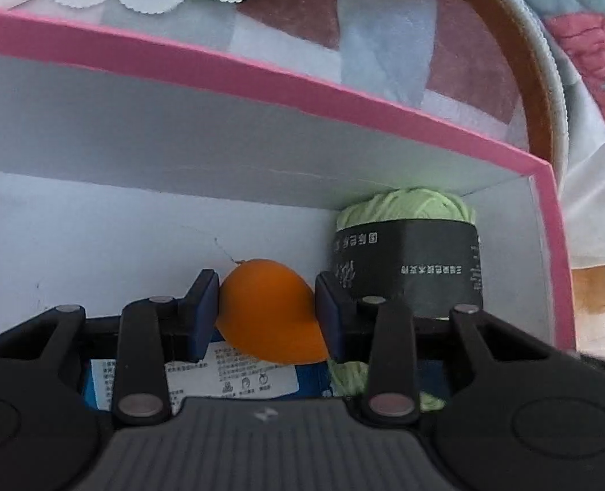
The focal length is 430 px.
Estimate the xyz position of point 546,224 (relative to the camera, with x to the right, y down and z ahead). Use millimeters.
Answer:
(122, -6, 189)

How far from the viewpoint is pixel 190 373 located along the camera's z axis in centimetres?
16.3

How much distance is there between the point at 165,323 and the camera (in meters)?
0.103

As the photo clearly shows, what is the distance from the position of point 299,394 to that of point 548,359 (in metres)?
0.135

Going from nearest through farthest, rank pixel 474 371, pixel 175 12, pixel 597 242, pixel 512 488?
pixel 512 488 < pixel 474 371 < pixel 175 12 < pixel 597 242

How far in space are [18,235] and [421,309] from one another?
0.557 feet

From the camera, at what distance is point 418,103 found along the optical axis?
241mm

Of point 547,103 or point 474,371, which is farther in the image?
point 547,103

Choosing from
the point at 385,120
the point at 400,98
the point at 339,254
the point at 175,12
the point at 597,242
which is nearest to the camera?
the point at 385,120

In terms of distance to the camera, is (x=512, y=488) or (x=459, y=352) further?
(x=459, y=352)

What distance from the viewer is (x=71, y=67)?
3.23 inches

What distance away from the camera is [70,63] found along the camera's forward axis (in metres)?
0.080

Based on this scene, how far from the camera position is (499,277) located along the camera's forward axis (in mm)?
209

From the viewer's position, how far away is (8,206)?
0.478ft

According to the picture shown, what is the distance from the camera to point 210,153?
14.3 cm

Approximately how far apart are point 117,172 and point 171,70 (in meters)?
0.078

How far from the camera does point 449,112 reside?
0.234 meters

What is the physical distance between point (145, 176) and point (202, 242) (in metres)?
0.045

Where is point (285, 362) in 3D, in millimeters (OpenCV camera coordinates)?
(-6, 43, 155)

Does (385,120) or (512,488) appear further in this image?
(385,120)

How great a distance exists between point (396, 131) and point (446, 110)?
0.119m

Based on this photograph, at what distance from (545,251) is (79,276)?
0.701 ft

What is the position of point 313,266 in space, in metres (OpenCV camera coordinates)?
(0.006, 0.011, 0.225)
